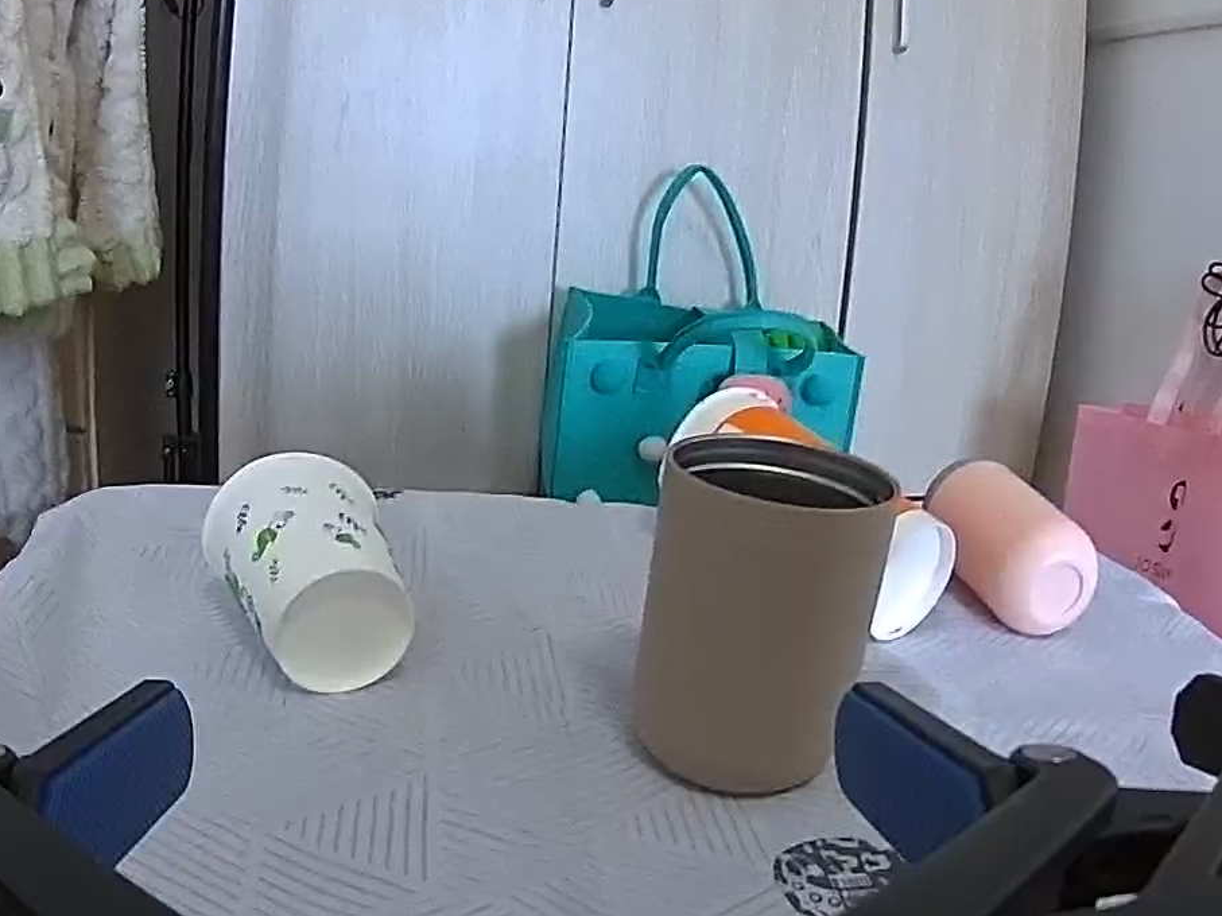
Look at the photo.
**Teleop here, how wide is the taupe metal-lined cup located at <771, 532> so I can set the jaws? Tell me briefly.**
Around 0.070 m across.

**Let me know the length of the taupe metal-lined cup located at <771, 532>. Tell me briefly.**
I'd guess 0.118 m.

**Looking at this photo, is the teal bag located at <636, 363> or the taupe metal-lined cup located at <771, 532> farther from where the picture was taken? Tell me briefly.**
The teal bag is the more distant one.

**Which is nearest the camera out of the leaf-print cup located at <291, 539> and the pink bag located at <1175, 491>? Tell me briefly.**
Pretty sure it's the leaf-print cup.

